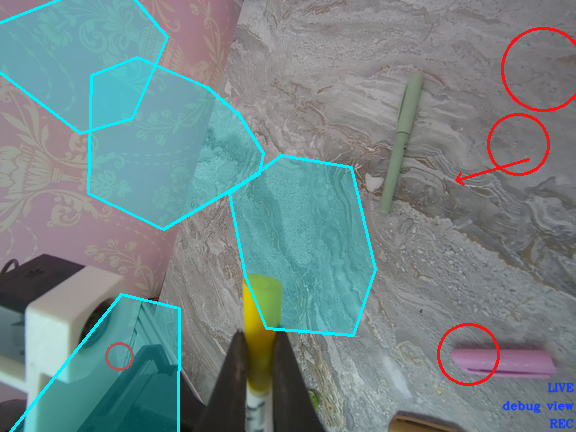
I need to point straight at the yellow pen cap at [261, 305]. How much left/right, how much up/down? 0.2 cm to the right, 2.3 cm up.
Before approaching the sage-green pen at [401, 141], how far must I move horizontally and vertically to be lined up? 15.0 cm to the right, 1.8 cm up.
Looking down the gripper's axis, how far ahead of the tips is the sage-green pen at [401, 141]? 19.7 cm.
